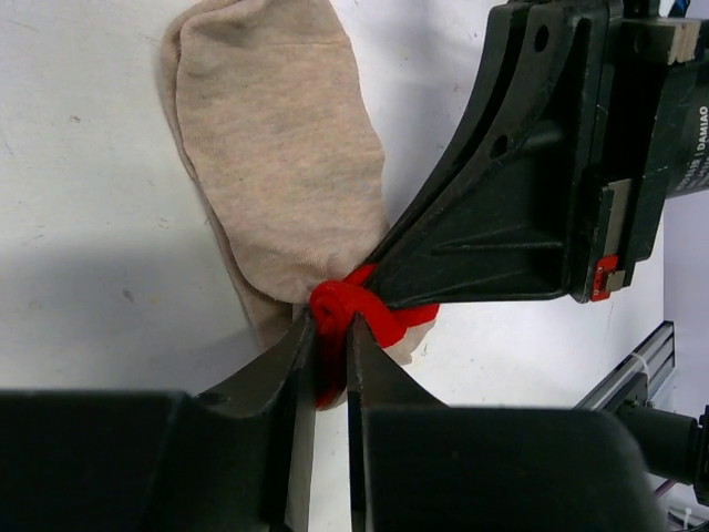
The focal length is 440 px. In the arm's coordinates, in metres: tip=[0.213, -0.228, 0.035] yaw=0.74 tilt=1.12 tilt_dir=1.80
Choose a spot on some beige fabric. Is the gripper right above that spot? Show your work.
Beige fabric: pixel (279, 146)
Going straight down, the gripper lands at: (287, 314)
Gap right in the picture: about -0.008 m
Gap up in the picture: about 0.063 m
Picture right, in the arm's axes = (cos(yaw), sin(yaw)) = (cos(0.74), sin(0.74)) = (0.738, 0.674)
Picture up, in the arm's axes = (-sin(yaw), cos(yaw)) = (-0.674, 0.738)
Move = gap right * picture right + gap up * picture up = -0.008 * (0.738, 0.674) + 0.063 * (-0.674, 0.738) = (-0.048, 0.041) m
Goal = tip + move = (0.213, -0.228) + (-0.048, 0.041) = (0.165, -0.187) m
Distance to move = sqrt((-0.048)^2 + 0.041^2) = 0.063 m
Lined up (within 0.02 m)? 0.063 >= 0.02, so no
